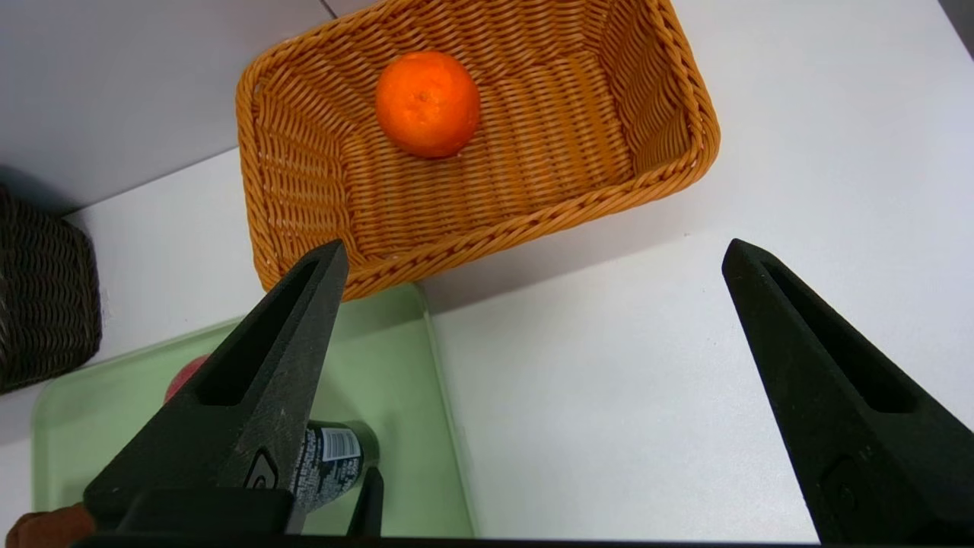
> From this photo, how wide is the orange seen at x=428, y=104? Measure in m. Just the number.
0.071
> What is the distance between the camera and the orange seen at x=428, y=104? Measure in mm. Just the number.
322
